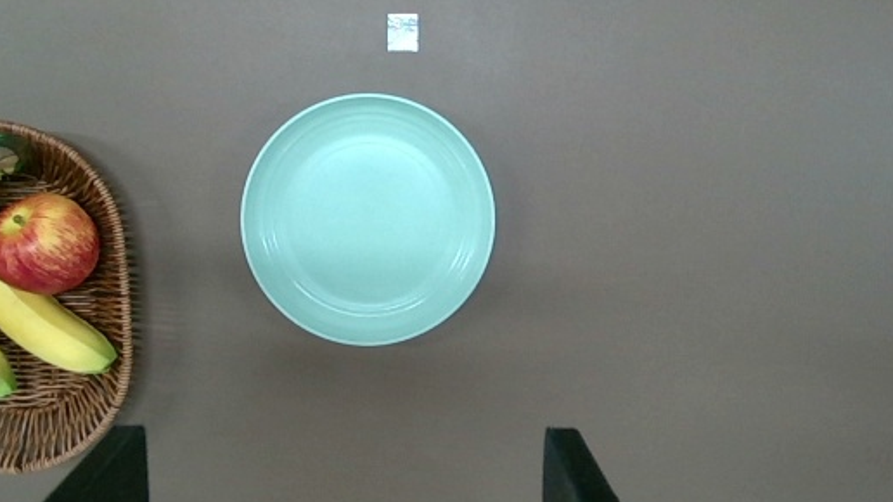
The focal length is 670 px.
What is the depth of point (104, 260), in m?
0.533
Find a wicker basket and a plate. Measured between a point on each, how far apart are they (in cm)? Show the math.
Wicker basket: at (59, 412), depth ~ 55.0 cm
Plate: at (367, 198), depth ~ 54.2 cm
Gap in the image plane ~ 31.1 cm
Depth gap = 55.0 - 54.2 = 0.8 cm
Total distance = sqrt(gap in the image plane**2 + depth gap**2) = sqrt(31.1**2 + 0.8**2) = 31.1 cm
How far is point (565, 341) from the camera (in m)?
0.556
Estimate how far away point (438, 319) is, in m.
0.530
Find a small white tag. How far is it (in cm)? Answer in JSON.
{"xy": [402, 23], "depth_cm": 53.5}
